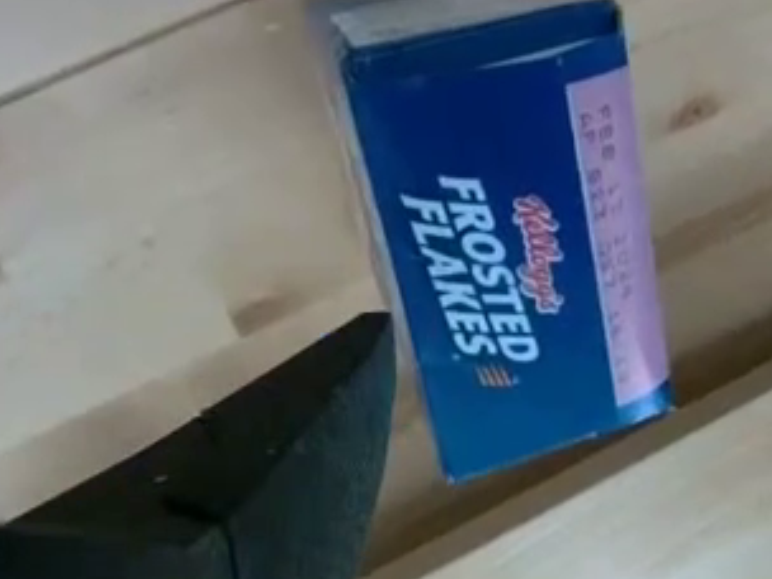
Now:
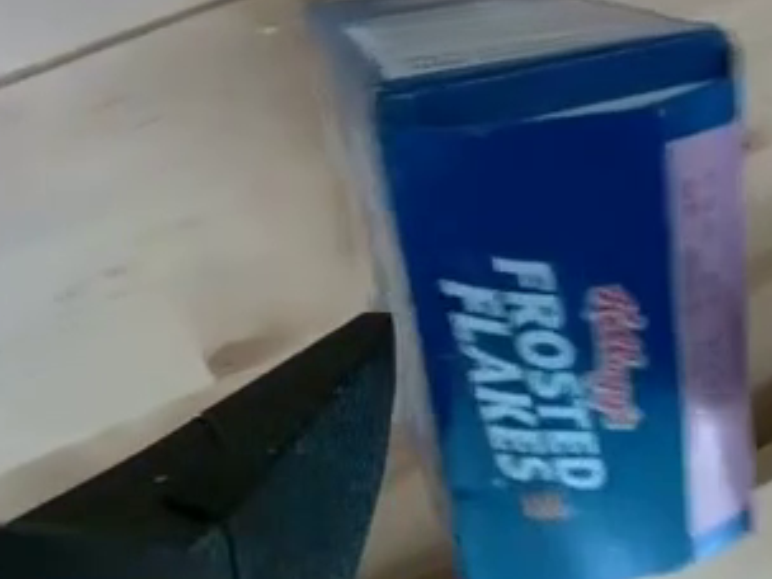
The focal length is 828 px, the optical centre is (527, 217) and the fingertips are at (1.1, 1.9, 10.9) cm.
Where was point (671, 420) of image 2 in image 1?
[591, 306]
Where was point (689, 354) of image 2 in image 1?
[600, 252]
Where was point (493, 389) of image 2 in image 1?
[446, 281]
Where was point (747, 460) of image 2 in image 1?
[661, 343]
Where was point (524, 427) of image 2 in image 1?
[472, 311]
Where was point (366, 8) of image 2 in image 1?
[353, 1]
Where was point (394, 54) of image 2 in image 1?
[362, 29]
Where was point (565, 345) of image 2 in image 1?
[497, 244]
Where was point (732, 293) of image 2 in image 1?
[635, 202]
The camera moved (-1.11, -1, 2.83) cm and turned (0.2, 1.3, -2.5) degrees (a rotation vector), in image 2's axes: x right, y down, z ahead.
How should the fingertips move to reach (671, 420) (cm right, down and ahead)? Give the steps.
Match in image 1: (591, 306)
Lens distortion: small
Corrected for the turn = (591, 306) rotated by (-0.2, -1.3, 2.5) degrees = (568, 311)
Disparity in y = 311 − 420 = -109 px
Pixels from centre = 311 − 217 = 94 px
Depth = (focal length × move down − pixels from centre × move ahead) ÷ disparity = (828 × (-1) − 94 × 2.83) ÷ (-109) = (-828 − 266.02) ÷ (-109) = -1094.02 ÷ (-109) = 10.0 cm
Right of the camera = (x − centre x) × depth ÷ focal length = (671 − 527) × 10.0 ÷ 828 = 1.7 cm
Down from the camera = (y − centre y) × depth ÷ focal length = (420 − 217) × 10.0 ÷ 828 = 2.5 cm
From the fingertips = (right, down, depth) − fingertips = (1.7, 2.5, 10.0) − (1.1, 1.9, 10.9) = (0.6, 0.6, -0.9) cm
Between the fingers? yes
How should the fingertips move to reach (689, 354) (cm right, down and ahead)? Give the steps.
Match in image 1: (600, 252)
Lens distortion: small
Corrected for the turn = (600, 252) rotated by (-0.2, -1.3, 2.5) degrees = (579, 258)
Disparity in x = 579 − 689 = -110 px
Pixels from centre = 579 − 527 = 52 px
Depth = (focal length × move right − pixels from centre × move ahead) ÷ disparity = (828 × (-1.11) − 52 × 2.83) ÷ (-110) = (-919.08 − 147.16) ÷ (-110) = -1066.24 ÷ (-110) = 9.7 cm
Right of the camera = (x − centre x) × depth ÷ focal length = (689 − 527) × 9.7 ÷ 828 = 1.9 cm
Down from the camera = (y − centre y) × depth ÷ focal length = (354 − 217) × 9.7 ÷ 828 = 1.6 cm
From the fingertips = (right, down, depth) − fingertips = (1.9, 1.6, 9.7) − (1.1, 1.9, 10.9) = (0.8, -0.3, -1.2) cm
Between the fingers? yes
